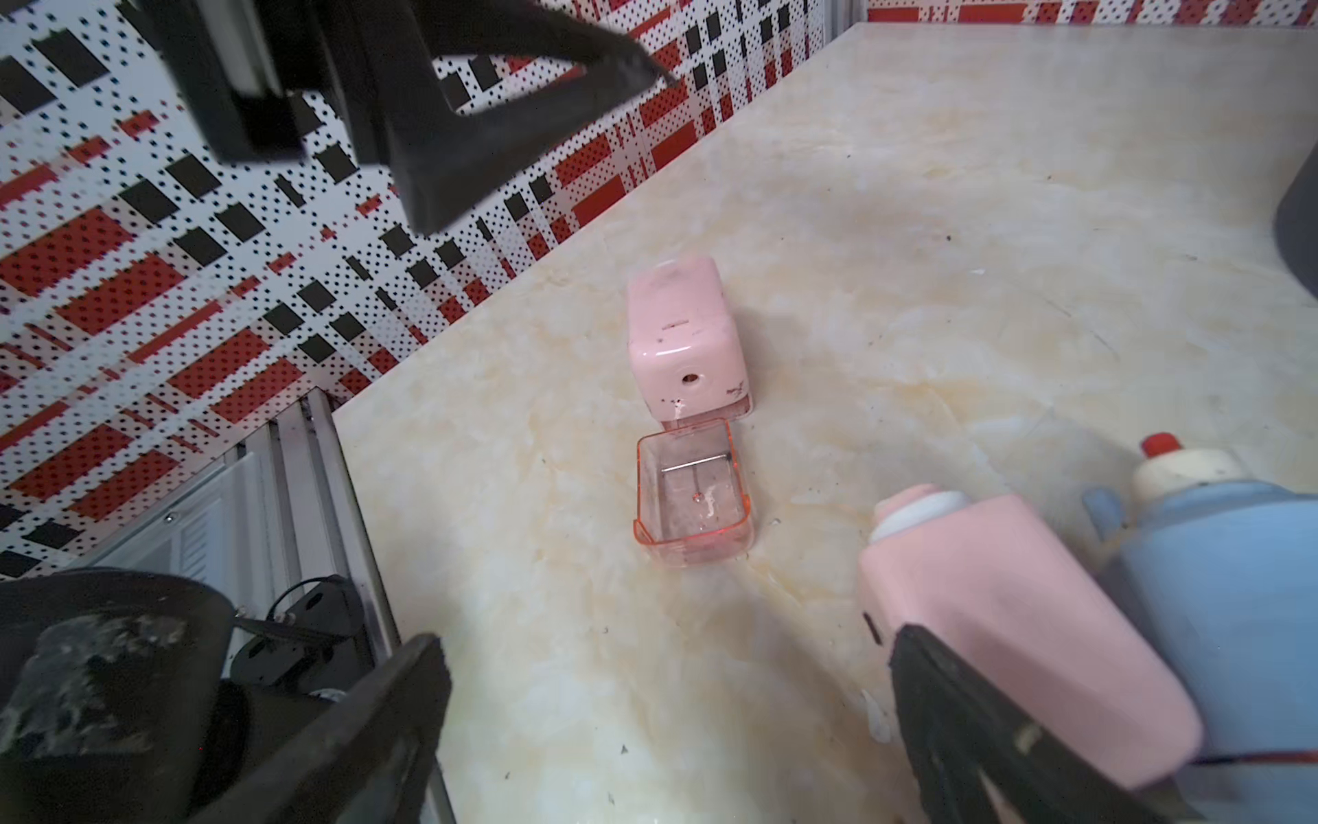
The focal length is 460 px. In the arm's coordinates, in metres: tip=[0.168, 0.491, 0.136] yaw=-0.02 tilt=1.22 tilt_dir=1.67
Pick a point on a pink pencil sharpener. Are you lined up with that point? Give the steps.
Pink pencil sharpener: at (689, 342)
Spot straight below the gripper: (755, 759)
Offset right in the image ≈ -0.002 m
Offset up in the image ≈ 0.141 m
Image right, in the arm's axes = (cos(yaw), sin(yaw)) = (cos(-0.02), sin(-0.02)) = (1.000, -0.020)
Image up, in the arm's axes = (-sin(yaw), cos(yaw)) = (0.020, 1.000)
Move = offset right × image right + offset up × image up = -0.002 × (1.000, -0.020) + 0.141 × (0.020, 1.000) = (0.001, 0.141) m
Target = tip + move = (0.168, 0.491) + (0.001, 0.141) = (0.169, 0.632) m
Distance to move = √(0.001² + 0.141²) = 0.141 m
Lined up (within 0.02 m)? 0.141 ≥ 0.02, so no
